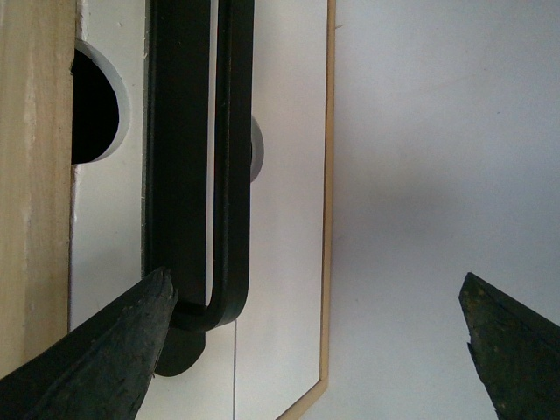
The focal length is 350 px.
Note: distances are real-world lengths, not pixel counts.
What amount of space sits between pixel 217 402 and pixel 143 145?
12.2 centimetres

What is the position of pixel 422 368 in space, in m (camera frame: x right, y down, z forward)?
(0.098, 0.106, 0.238)

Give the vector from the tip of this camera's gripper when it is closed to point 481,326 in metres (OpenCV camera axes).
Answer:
(0.043, 0.011, -0.011)

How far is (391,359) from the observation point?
0.817 feet

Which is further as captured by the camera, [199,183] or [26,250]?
[199,183]

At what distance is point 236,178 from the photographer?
12.3 cm

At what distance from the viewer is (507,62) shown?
0.210 m

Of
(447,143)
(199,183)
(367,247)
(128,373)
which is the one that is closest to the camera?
(128,373)

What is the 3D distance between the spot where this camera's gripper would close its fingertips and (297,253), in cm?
12.9

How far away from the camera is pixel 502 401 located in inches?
3.31

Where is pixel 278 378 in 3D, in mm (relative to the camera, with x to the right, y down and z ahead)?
(-1, 100, 213)

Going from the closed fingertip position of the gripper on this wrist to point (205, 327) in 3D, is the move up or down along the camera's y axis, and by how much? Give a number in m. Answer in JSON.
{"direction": "down", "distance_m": 0.022}

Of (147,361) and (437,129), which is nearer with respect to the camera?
(147,361)

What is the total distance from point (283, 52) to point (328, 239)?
0.136 meters

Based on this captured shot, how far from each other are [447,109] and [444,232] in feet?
0.266

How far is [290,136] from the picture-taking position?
21.9 centimetres

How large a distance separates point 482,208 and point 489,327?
154mm

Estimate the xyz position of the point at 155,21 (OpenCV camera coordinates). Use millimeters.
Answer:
(-46, -71, 127)

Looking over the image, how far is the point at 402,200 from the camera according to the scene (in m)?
0.245

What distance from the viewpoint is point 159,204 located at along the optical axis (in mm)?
128

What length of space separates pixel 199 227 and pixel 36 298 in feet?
0.177

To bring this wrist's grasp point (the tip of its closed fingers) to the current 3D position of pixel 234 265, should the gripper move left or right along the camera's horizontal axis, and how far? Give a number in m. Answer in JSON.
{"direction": "left", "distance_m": 0.026}

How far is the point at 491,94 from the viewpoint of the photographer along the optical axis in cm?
21.5

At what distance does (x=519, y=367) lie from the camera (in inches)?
3.09

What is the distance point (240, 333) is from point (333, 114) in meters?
0.178

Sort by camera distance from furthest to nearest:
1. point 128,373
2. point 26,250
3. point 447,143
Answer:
1. point 447,143
2. point 26,250
3. point 128,373

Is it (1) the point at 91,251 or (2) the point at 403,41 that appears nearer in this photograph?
(1) the point at 91,251
